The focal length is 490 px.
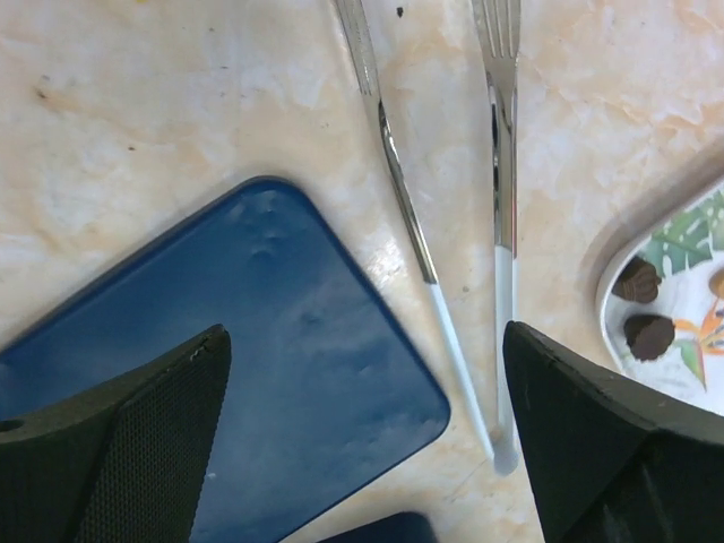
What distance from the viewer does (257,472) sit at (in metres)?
0.275

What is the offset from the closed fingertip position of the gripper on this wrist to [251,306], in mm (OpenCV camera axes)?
(-55, -3, 89)

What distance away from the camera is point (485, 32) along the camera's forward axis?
0.731 ft

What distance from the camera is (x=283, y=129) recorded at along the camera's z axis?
220mm

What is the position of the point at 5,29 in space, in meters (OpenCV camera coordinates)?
(-0.136, -0.092, 0.185)

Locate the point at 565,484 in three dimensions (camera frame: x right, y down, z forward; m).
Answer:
(0.043, 0.045, 0.101)

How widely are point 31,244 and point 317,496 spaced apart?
202 mm

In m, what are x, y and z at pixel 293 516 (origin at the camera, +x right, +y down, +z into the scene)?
(-0.041, 0.146, 0.291)

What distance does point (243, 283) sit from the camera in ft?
0.765

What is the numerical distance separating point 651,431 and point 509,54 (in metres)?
0.204

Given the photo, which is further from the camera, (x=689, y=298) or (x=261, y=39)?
(x=689, y=298)

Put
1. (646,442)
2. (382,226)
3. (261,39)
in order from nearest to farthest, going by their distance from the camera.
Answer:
(646,442)
(261,39)
(382,226)

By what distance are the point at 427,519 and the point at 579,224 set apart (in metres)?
0.214

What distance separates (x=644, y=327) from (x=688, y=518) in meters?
0.247

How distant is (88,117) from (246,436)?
0.568 feet

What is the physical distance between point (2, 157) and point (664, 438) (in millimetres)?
243

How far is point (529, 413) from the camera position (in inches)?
4.80

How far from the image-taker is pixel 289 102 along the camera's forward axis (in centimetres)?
21.6

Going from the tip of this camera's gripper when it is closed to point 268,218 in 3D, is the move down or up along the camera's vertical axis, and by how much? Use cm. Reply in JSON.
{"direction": "up", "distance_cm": 4.3}

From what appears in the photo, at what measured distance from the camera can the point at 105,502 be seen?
0.078 metres

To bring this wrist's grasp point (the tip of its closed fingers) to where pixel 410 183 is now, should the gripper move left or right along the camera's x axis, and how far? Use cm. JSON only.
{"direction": "right", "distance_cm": 2.2}

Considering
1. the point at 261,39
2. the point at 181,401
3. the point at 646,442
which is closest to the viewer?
the point at 646,442

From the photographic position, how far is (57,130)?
0.201 m

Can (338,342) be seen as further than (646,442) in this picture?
Yes

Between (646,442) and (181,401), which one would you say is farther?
(181,401)

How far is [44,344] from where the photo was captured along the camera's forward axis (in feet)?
0.731

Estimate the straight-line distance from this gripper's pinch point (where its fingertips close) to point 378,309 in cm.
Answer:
10.5
